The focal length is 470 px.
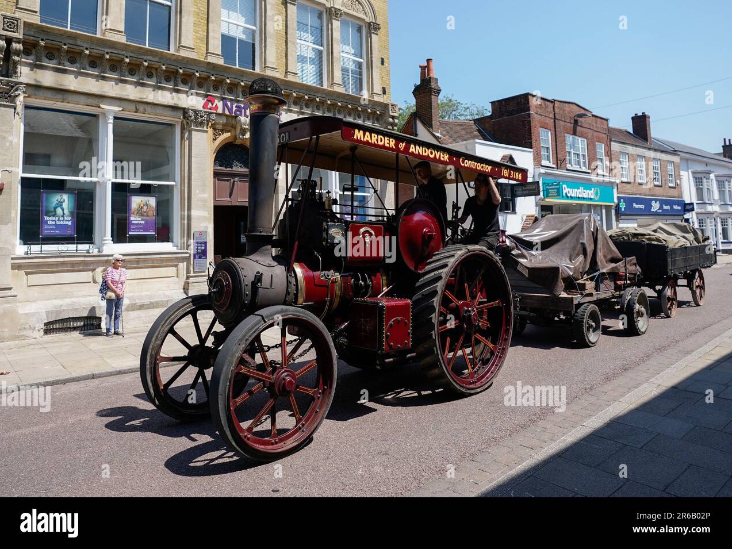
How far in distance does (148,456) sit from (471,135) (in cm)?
2398

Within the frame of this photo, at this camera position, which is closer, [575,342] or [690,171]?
[575,342]

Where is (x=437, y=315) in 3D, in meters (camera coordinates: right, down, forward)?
(0.74, 0.42, 4.87)

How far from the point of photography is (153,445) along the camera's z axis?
415cm

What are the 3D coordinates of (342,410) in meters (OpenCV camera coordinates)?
(-0.25, 1.42, 4.96)

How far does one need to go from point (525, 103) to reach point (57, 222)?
2280 centimetres

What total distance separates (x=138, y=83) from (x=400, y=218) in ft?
28.8

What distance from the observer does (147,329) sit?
1050 cm

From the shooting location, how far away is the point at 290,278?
14.1 feet

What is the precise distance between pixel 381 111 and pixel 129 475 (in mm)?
14081

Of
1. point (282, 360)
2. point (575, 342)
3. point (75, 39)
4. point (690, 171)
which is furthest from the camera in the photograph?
point (690, 171)

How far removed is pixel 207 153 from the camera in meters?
11.9

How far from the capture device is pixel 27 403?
5.67 m

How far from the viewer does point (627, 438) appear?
407 centimetres

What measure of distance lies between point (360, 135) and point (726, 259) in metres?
40.4

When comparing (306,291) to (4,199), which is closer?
(306,291)

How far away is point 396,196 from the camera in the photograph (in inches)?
248

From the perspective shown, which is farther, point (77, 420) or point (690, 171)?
point (690, 171)

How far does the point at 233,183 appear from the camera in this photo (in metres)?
12.8

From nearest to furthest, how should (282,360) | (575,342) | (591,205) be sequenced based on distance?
(282,360) < (575,342) < (591,205)

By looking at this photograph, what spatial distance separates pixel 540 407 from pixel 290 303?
2840 millimetres

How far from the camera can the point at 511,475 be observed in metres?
3.46

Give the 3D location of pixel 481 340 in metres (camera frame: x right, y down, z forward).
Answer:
(1.39, 0.80, 5.73)
